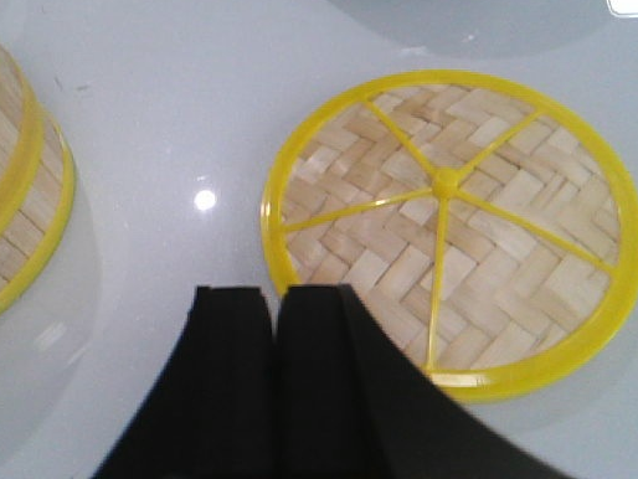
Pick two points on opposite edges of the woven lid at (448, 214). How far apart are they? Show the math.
Actual size ~ 21.6 cm
Endpoints: (302, 125), (623, 321)
Size in pixels = sqrt((623 - 302)**2 + (321 - 125)**2) = 376 px
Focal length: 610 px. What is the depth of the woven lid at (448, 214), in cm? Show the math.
Depth = focal length * actual size / size in pixels = 610 * 21.6 / 376 = 35.0 cm
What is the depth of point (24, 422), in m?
0.350
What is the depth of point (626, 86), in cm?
42.4
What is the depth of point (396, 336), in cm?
32.5
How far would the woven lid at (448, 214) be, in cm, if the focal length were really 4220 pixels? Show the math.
Depth = focal length * actual size / size in pixels = 4220 * 21.6 / 376 = 242.4 cm
